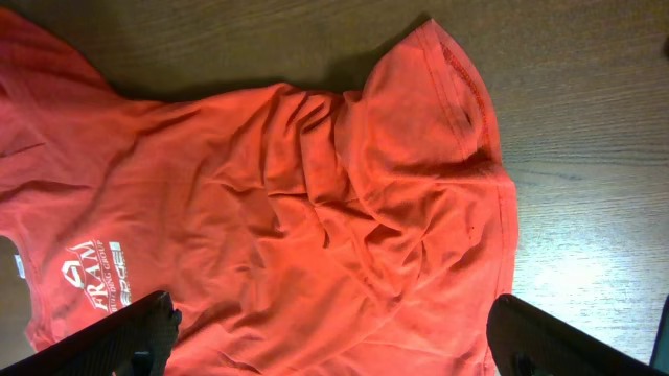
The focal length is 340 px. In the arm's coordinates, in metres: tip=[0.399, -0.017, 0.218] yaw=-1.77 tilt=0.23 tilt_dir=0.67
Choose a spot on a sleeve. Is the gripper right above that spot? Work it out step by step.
Sleeve: at (450, 95)
Where the gripper would land: (374, 163)
Offset right in the picture ≈ 0.057 m
Offset up in the picture ≈ 0.055 m
Picture right, in the arm's axes = (cos(yaw), sin(yaw)) = (cos(-1.77), sin(-1.77)) = (-0.198, -0.980)
Picture up, in the arm's axes = (-sin(yaw), cos(yaw)) = (0.980, -0.198)
Move = offset right × picture right + offset up × picture up = 0.057 × (-0.198, -0.980) + 0.055 × (0.980, -0.198) = (0.043, -0.067) m
Goal = tip + move = (0.399, -0.017) + (0.043, -0.067) = (0.442, -0.084) m
Length of the move = √(0.043² + (-0.067)²) = 0.080 m
Lined up (within 0.02 m)? 0.080 ≥ 0.02, so no
